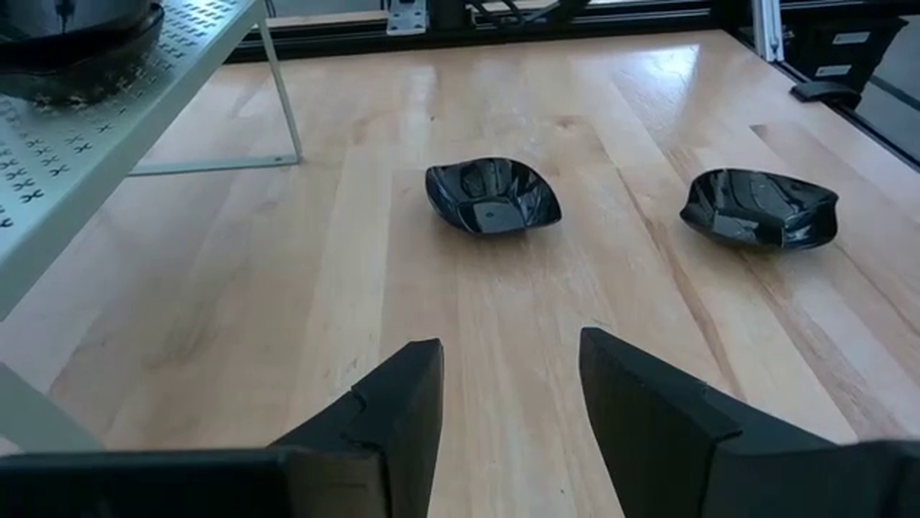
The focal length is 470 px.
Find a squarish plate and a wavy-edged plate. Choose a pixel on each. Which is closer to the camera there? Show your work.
Squarish plate: pixel (490, 194), depth ≈ 34.4 cm
Wavy-edged plate: pixel (759, 206), depth ≈ 30.5 cm
Depths: 30.5 < 34.4
Closer: wavy-edged plate
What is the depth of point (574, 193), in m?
0.367
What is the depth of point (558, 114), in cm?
46.2
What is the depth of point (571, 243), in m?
0.326
